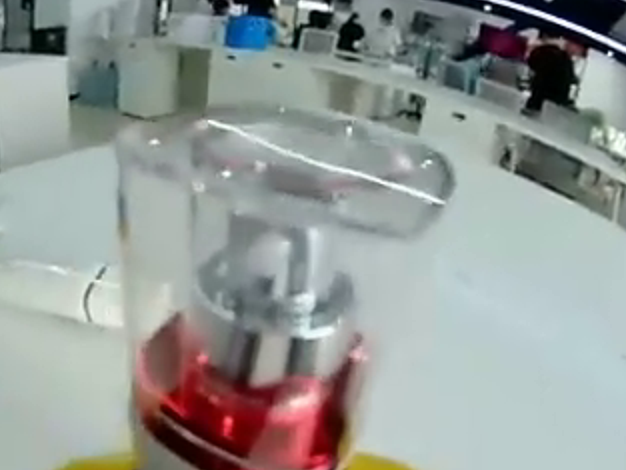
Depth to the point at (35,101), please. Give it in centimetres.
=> 158
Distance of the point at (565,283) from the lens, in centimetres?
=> 43
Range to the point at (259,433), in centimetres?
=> 6
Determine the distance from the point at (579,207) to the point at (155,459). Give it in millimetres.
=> 948
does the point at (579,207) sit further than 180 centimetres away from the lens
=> No.
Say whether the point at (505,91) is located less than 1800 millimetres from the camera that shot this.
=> No.
